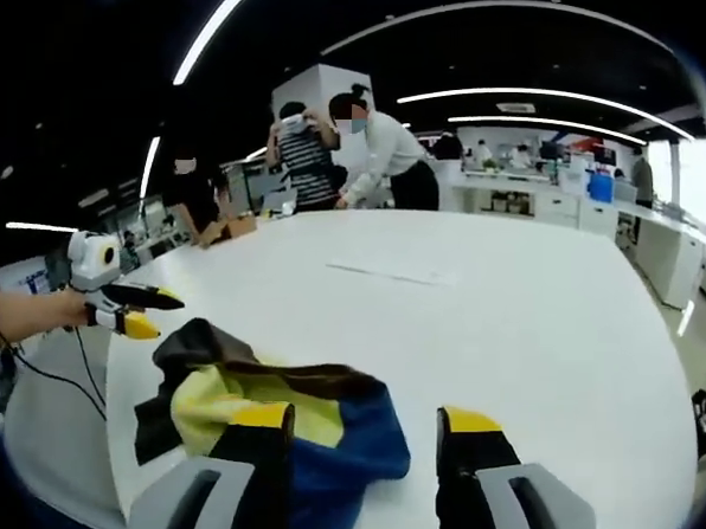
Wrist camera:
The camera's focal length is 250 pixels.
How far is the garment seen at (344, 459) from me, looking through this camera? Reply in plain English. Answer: The garment seen at (344, 459) sits 13.0 cm from the camera.
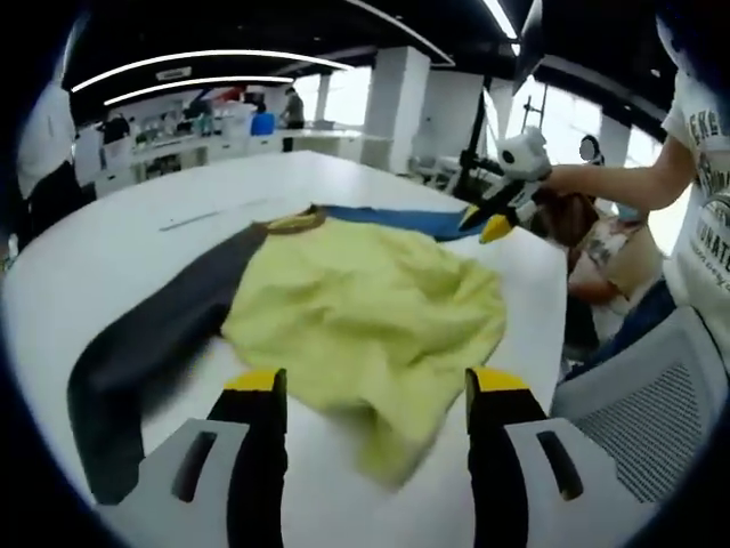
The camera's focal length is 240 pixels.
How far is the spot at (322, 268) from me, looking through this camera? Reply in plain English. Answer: The spot at (322, 268) sits 27.7 cm from the camera.
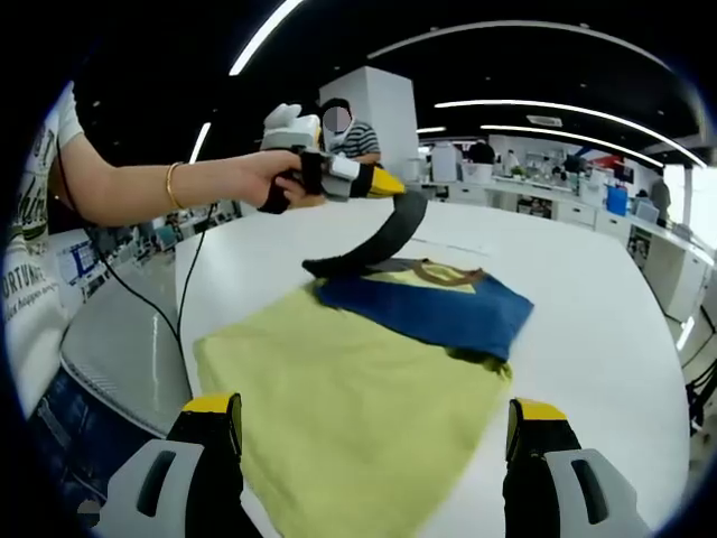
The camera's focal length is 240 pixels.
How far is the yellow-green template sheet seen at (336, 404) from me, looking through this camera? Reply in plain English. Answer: The yellow-green template sheet seen at (336, 404) sits 20.0 cm from the camera.
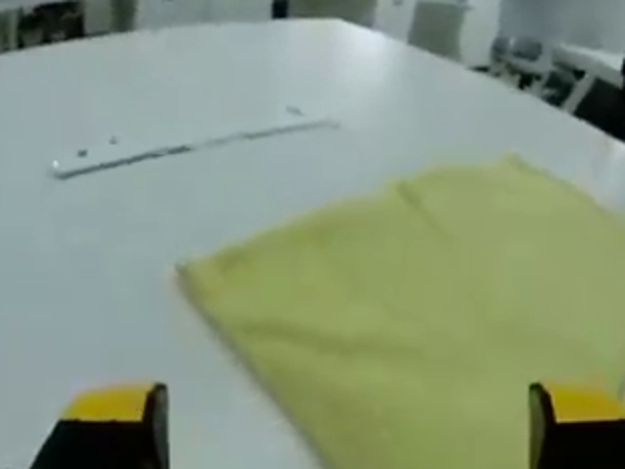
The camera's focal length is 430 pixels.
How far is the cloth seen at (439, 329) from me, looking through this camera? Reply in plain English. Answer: The cloth seen at (439, 329) sits 21.7 cm from the camera.
